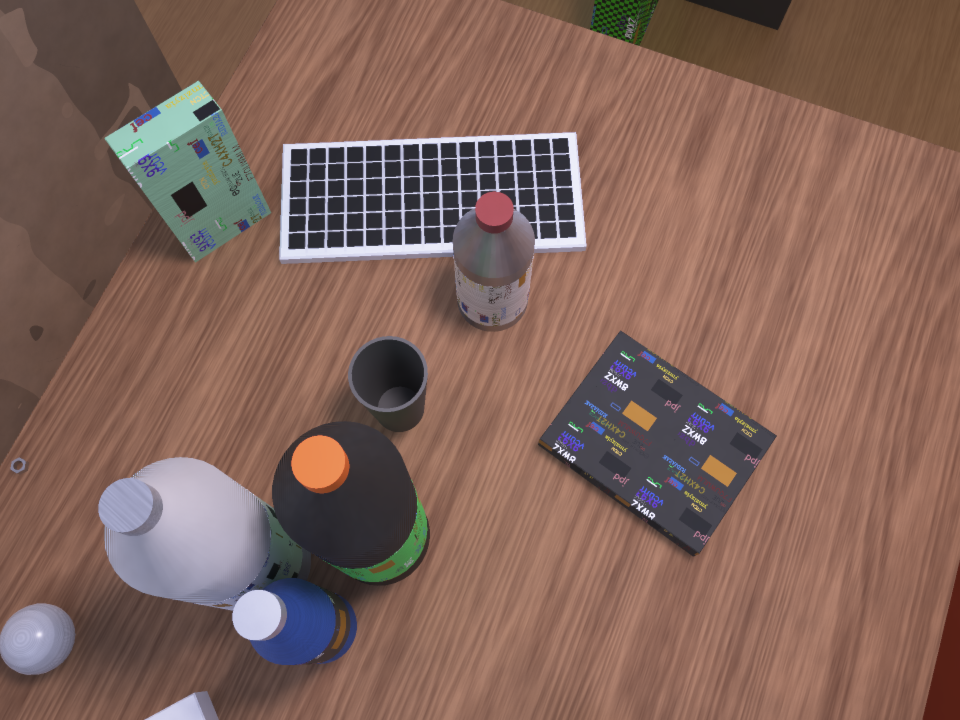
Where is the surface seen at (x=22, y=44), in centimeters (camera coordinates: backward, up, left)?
(-113.0, 40.5, 58.7)

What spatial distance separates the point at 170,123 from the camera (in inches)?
28.27

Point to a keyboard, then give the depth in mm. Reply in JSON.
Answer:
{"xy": [423, 194], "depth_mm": 878}

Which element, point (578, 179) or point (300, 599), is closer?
point (300, 599)

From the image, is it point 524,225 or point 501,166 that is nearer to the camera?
point 524,225

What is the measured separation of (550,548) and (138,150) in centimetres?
48.2

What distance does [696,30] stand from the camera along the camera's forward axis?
1.94 metres

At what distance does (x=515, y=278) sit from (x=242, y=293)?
289mm

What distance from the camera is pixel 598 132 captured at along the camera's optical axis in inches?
36.18

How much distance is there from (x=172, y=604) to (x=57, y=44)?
32.40 inches

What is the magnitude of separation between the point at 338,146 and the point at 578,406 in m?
0.36

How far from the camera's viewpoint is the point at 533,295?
0.86m

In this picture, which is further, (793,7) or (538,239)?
(793,7)

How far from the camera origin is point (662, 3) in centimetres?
196.3

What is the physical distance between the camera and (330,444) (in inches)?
19.51

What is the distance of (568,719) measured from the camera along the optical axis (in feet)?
2.42

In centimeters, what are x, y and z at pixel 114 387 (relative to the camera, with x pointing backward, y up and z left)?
(-83.3, -2.6, 34.6)

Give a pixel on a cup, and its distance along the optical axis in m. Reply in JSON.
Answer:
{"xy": [390, 381], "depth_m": 0.812}

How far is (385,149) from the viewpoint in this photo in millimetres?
894
